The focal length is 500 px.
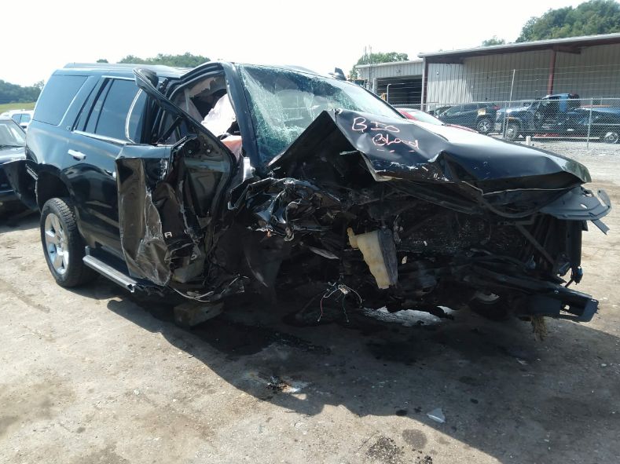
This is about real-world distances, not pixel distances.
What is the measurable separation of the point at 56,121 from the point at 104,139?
1.18 meters

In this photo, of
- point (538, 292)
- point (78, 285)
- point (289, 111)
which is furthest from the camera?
point (78, 285)

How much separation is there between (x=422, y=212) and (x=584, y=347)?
6.19ft

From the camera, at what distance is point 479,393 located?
3.37m

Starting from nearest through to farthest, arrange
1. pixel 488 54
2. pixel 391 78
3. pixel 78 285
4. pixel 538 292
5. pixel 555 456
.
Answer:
pixel 555 456 < pixel 538 292 < pixel 78 285 < pixel 488 54 < pixel 391 78

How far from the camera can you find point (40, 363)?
150 inches

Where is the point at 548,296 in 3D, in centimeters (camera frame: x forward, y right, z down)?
(332, 158, 43)

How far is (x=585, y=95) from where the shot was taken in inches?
951

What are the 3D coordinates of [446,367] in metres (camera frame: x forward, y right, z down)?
(3.70, 1.01, 1.00)

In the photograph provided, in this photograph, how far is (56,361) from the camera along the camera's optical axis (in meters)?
3.83

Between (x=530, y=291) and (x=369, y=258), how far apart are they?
1.15 meters

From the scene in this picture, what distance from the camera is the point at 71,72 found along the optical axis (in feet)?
18.1

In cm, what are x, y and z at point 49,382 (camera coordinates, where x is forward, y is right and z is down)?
(354, -183, 106)

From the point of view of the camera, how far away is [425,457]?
2.75 metres

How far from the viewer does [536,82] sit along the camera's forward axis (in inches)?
1036

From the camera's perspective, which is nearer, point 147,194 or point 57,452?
point 57,452

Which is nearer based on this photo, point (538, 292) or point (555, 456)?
point (555, 456)

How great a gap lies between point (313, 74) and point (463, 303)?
8.17 ft

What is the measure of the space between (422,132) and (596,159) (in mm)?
14492

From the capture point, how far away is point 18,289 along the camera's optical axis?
532cm

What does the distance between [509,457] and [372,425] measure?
775 millimetres

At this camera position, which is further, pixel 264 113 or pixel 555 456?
pixel 264 113

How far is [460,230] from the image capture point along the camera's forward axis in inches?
137
